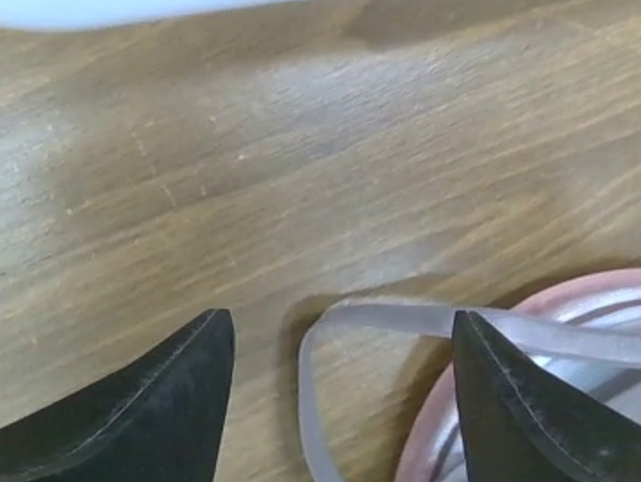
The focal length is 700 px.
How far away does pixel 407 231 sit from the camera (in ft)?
0.72

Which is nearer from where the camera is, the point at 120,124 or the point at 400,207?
the point at 120,124

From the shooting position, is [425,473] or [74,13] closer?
[74,13]

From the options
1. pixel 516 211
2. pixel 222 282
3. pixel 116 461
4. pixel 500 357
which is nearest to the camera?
pixel 116 461

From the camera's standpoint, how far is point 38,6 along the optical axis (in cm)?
9.3

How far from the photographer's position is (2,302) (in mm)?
193

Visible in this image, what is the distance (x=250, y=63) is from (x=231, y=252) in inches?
2.15

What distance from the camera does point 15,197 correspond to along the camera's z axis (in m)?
0.19

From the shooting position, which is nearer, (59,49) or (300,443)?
(59,49)

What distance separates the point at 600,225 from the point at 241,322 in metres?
0.13

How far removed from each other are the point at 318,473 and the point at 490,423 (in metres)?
0.13

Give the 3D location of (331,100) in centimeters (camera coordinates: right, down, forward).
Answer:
(0.3, -4.1, 20.7)

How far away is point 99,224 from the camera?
7.71 inches

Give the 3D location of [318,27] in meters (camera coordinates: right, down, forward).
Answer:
(0.000, -0.062, 0.203)

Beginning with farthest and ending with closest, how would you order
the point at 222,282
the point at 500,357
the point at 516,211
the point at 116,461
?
the point at 516,211, the point at 222,282, the point at 500,357, the point at 116,461

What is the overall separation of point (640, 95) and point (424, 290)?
10.3 centimetres

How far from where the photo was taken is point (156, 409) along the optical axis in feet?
0.32

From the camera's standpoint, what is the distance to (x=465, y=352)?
0.13 metres

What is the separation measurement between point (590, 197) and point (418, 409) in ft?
0.31

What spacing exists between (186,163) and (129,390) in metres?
0.11

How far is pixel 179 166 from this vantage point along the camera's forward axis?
7.83 inches

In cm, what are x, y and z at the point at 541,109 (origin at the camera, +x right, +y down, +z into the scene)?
(7.3, -4.3, 22.6)

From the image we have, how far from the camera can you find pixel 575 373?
216mm
